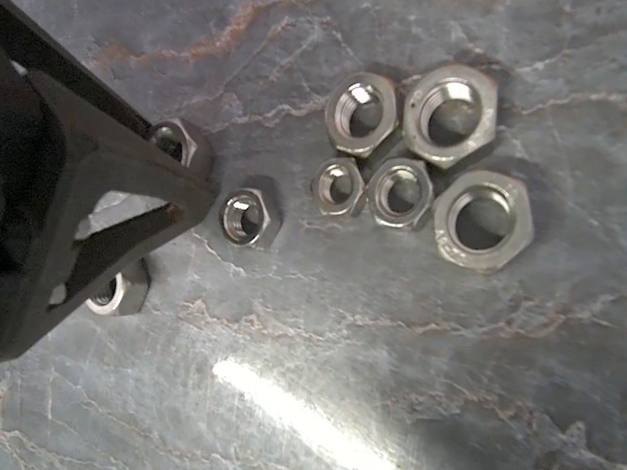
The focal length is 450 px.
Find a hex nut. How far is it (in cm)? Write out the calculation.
Position in the image: (363, 87)
Edge pixels: (362, 72), (362, 157)
Size in pixels = 157 - 72 = 85 px
Real size: about 2.5 cm
Depth = focal length * real size / size in pixels = 450 * 2.5 / 85 = 13.2 cm
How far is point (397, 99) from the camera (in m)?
0.131
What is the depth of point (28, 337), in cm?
10.4
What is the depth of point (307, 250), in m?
0.147
